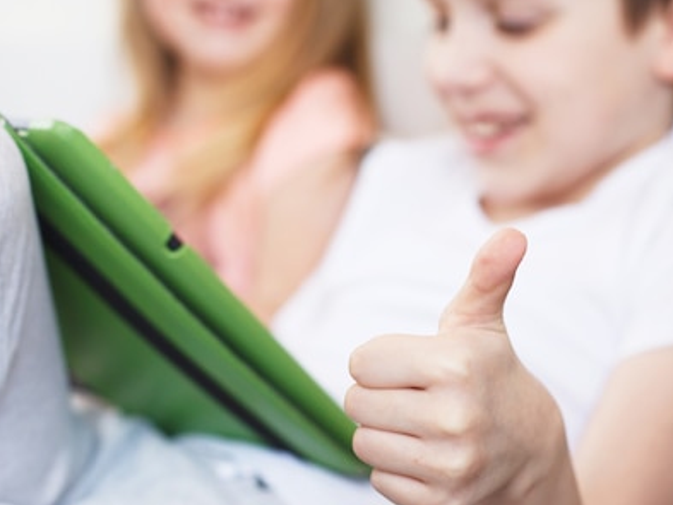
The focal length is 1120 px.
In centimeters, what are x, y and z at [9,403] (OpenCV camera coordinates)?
(-18, 8, 62)

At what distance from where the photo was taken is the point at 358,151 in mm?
1065

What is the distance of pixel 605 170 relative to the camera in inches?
33.0

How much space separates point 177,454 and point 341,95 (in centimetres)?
52

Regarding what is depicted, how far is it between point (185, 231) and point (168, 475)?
462mm

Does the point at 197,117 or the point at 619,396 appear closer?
the point at 619,396

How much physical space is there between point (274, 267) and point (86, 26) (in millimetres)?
481

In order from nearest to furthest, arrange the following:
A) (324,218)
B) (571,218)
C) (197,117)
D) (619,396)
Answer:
(619,396), (571,218), (324,218), (197,117)

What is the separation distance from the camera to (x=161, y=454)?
2.47ft

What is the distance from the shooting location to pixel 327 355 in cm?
78

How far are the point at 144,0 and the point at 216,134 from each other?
0.22m

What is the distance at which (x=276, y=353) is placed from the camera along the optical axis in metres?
0.61

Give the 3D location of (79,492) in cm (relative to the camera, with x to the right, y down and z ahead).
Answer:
(-16, 15, 71)

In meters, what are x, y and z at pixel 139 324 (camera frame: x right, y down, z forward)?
(-0.12, 0.04, 0.67)

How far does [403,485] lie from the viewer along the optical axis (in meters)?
0.47

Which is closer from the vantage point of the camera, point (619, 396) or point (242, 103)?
point (619, 396)

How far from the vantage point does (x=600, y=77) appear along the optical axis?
0.80 metres

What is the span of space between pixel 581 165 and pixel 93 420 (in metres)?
0.40

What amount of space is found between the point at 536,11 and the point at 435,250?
0.18m

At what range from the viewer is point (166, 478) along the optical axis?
72 cm

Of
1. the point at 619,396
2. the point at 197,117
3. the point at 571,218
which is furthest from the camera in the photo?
the point at 197,117

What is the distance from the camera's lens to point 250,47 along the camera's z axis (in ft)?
4.00
